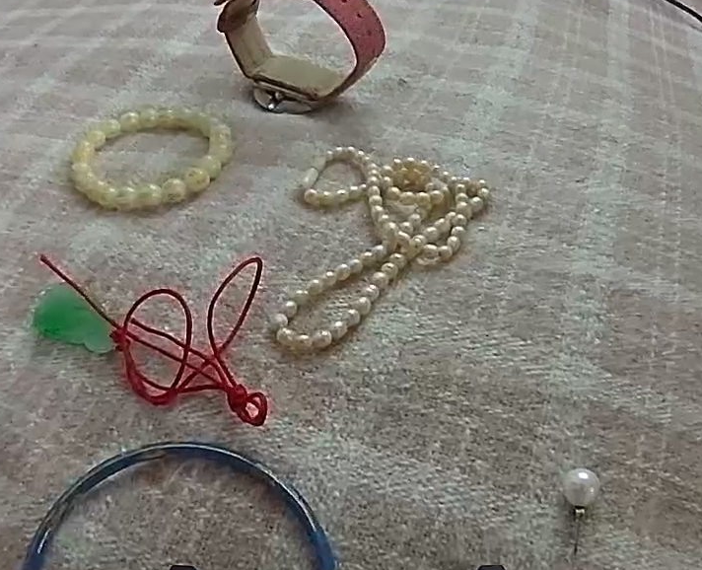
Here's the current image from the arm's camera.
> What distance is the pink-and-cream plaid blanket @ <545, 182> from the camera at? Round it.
19 cm
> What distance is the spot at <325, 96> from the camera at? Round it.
21 cm
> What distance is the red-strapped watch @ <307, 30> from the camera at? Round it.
26 cm
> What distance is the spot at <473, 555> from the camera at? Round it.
11 cm
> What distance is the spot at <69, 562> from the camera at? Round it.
11 cm
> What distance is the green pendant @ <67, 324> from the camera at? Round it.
15 cm
